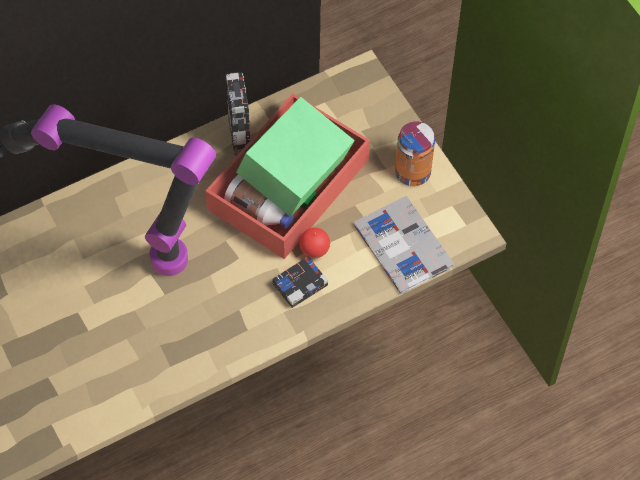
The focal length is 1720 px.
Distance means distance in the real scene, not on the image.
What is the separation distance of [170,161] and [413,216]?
0.653m

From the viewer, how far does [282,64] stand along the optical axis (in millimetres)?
4124

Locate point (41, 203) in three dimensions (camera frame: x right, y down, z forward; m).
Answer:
(-0.579, -0.076, 3.579)

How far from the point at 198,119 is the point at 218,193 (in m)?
0.604

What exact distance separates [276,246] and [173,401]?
0.386 m

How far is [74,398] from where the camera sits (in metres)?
3.360

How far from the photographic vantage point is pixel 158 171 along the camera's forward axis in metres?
3.621

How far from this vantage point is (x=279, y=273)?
11.493ft

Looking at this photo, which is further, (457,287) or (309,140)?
(457,287)

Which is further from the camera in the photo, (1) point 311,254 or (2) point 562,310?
(2) point 562,310

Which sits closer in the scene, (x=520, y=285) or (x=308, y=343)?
(x=308, y=343)

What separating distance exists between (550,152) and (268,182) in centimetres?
67.8

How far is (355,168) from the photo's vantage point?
359.6cm

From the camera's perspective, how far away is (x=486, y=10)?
147.05 inches

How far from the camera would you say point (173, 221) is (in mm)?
3310

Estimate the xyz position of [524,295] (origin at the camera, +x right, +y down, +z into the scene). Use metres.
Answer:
(0.509, 0.138, 4.282)

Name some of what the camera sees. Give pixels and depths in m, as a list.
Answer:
- box (295,156): 3.465 m

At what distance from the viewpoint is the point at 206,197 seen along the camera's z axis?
3.532 metres
